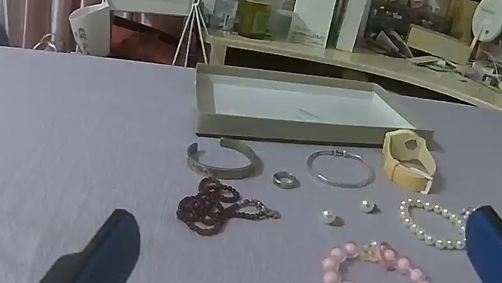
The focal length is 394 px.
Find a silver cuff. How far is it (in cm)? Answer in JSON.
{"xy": [221, 160], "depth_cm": 37.2}
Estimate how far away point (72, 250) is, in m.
0.213
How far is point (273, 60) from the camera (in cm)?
105.6
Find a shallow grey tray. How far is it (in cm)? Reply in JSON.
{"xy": [294, 128], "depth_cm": 43.4}
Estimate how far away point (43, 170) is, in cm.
28.1
